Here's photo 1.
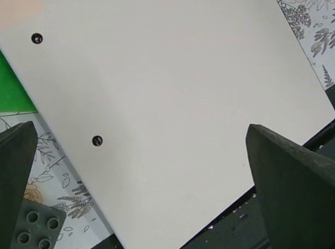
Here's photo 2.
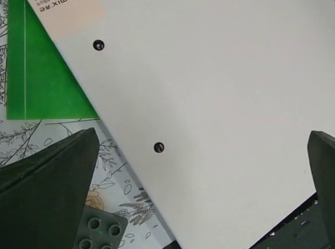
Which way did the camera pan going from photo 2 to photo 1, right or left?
right

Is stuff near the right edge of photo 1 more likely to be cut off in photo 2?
yes

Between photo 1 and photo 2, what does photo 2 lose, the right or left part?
right

